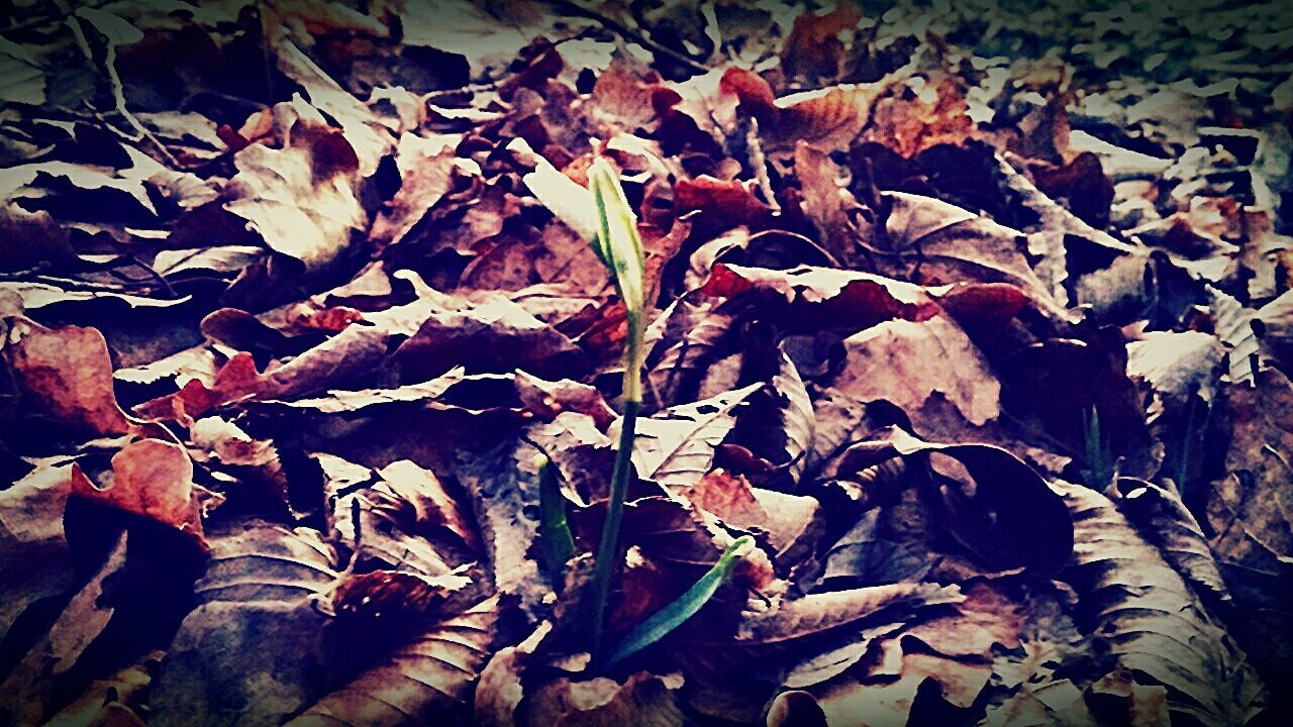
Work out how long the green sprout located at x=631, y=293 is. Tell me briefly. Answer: Around 102 mm, longest side.
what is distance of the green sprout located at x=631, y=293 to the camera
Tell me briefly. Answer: Looks like 250 mm.
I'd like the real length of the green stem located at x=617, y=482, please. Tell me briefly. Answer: Best guess, 76 mm.
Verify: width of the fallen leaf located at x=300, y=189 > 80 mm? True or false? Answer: false
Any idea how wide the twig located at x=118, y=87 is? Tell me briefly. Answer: Somewhere near 3 mm.
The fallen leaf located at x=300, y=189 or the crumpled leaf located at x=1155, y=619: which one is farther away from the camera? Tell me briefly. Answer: Probably the fallen leaf.
